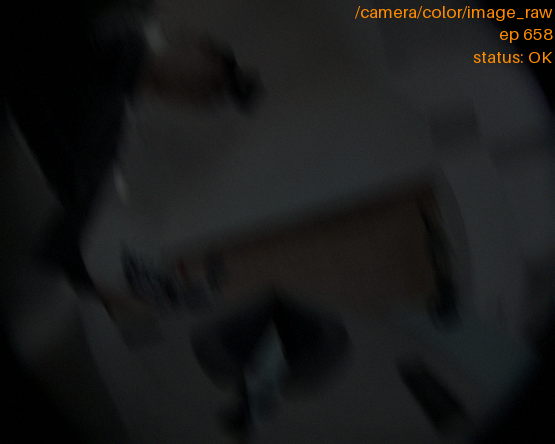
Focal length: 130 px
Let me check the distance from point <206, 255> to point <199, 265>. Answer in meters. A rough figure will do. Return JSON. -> {"estimate_m": 0.3}
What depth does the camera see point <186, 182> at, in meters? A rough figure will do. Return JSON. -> {"estimate_m": 2.5}
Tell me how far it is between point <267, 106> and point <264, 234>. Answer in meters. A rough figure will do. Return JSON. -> {"estimate_m": 1.6}
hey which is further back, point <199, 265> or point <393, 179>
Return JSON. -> {"estimate": "point <199, 265>"}
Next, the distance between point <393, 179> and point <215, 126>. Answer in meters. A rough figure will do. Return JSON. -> {"estimate_m": 2.1}
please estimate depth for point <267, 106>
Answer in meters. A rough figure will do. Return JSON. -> {"estimate_m": 1.4}
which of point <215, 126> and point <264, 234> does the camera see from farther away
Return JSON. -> {"estimate": "point <215, 126>"}
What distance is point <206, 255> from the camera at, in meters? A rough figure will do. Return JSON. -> {"estimate_m": 1.7}
